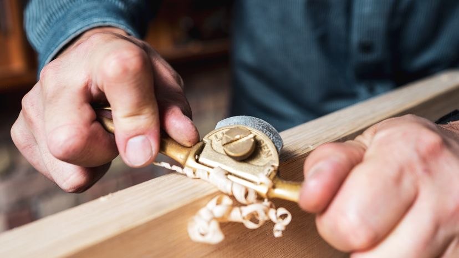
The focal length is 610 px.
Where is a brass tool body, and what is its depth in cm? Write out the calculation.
Location: (232, 165)
Edges: (97, 116), (300, 183)
Apparent span = √((300 - 97)² + (183 - 116)²) = 214 px
Actual span ≈ 11.3 cm
Depth = focal length × actual span / apparent span = 610 × 11.3 / 214 = 32.2 cm
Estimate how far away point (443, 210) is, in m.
0.275
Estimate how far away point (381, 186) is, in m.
0.270
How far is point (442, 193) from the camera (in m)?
0.277
